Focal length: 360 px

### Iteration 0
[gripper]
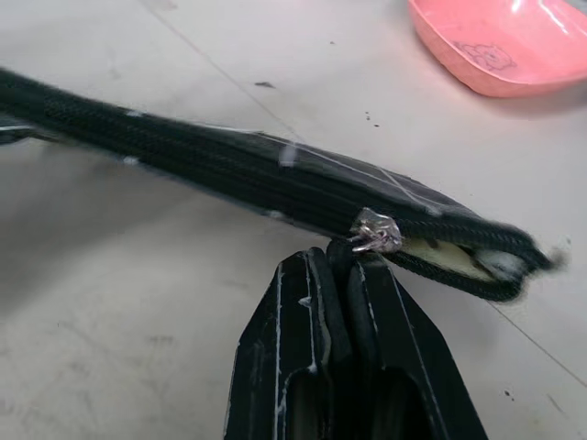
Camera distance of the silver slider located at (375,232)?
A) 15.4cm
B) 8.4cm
B) 8.4cm
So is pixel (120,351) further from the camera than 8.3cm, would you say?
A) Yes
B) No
A) Yes

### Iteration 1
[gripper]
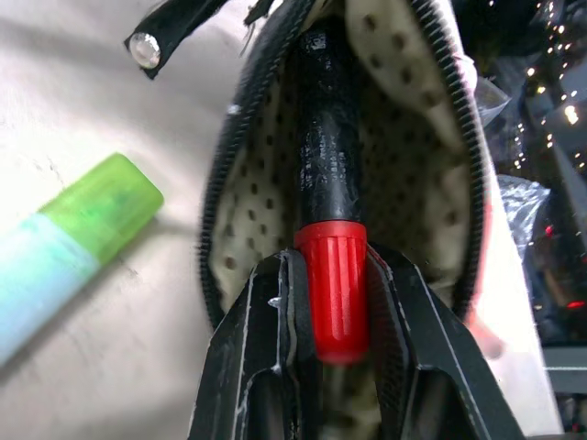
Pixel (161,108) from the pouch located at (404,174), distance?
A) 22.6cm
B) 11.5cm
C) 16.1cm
B) 11.5cm
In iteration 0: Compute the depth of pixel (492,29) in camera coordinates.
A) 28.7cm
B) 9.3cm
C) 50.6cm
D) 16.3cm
A) 28.7cm
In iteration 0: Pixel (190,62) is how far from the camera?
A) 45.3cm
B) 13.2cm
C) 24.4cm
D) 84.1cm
C) 24.4cm
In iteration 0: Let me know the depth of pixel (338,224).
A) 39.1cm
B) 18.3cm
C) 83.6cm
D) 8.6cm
D) 8.6cm
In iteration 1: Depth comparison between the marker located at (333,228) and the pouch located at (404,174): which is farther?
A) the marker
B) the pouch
B) the pouch
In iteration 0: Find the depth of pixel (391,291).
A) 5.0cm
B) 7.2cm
B) 7.2cm
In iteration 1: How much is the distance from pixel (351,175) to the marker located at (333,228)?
1.7cm.
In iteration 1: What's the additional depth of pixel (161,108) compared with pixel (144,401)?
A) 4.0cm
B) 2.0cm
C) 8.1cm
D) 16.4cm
A) 4.0cm
